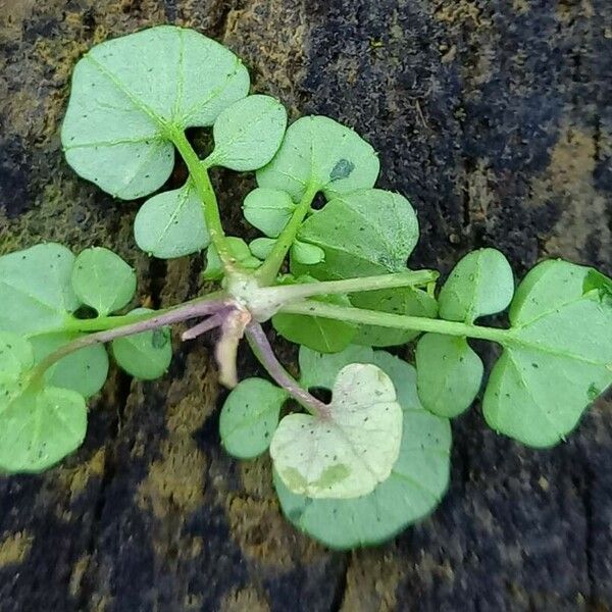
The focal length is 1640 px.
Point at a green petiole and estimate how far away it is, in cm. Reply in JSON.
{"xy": [396, 321], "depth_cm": 11.3}
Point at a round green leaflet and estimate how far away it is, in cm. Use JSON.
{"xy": [403, 479], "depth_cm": 11.5}
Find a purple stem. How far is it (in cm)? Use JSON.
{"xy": [134, 329], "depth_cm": 11.4}
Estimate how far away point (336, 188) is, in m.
0.118
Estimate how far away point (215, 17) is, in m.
0.124
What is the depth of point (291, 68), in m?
0.122
